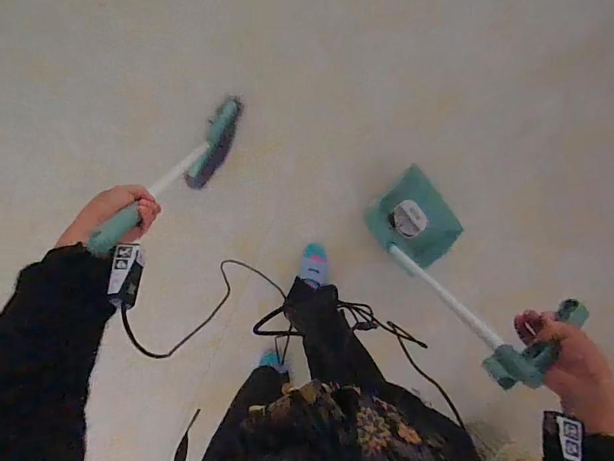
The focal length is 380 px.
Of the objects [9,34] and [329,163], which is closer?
[329,163]

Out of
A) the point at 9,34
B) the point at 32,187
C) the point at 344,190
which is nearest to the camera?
the point at 344,190

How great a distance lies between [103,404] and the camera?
98.1cm

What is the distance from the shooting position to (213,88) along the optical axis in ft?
5.23

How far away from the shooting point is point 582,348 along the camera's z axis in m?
0.44

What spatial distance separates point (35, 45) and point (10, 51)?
0.10 metres

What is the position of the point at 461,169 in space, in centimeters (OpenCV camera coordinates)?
(46.1, -18.4, 113.2)

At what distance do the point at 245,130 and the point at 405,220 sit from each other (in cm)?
60.5

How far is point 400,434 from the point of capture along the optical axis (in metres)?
0.27

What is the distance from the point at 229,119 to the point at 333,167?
37.2 cm

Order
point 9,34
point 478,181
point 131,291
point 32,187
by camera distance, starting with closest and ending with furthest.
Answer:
point 131,291, point 478,181, point 9,34, point 32,187

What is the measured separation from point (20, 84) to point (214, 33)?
2.903 feet

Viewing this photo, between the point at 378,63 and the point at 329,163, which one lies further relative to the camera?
the point at 329,163

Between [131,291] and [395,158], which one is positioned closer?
[131,291]

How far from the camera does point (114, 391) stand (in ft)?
3.28

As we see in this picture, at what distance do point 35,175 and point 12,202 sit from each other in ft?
0.52

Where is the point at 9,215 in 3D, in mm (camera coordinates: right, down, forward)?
(-1331, -68, 1704)

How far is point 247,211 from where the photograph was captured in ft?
4.32

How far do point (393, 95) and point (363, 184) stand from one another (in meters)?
0.28

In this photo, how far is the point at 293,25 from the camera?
1.18 meters

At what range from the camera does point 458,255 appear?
115.8 cm

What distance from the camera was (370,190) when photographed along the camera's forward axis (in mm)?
1236

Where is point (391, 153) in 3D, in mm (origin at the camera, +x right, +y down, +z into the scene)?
(262, -241, 1181)
